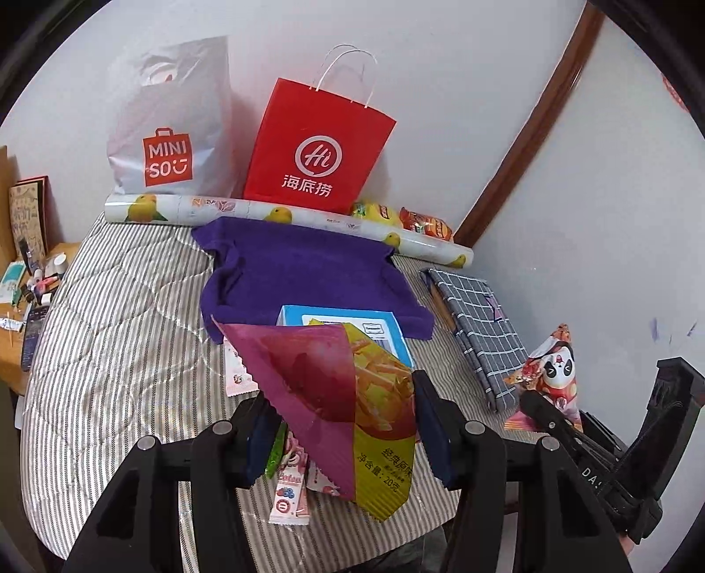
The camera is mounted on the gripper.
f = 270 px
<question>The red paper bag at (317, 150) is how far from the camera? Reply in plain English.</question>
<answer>That's 427 mm.</answer>
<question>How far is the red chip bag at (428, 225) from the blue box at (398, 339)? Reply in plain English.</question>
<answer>About 479 mm, straight-line.</answer>
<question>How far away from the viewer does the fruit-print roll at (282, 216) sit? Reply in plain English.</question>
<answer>Roughly 452 mm from the viewpoint.</answer>
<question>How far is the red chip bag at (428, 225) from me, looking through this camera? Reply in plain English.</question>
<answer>It's roughly 713 mm from the lens.</answer>
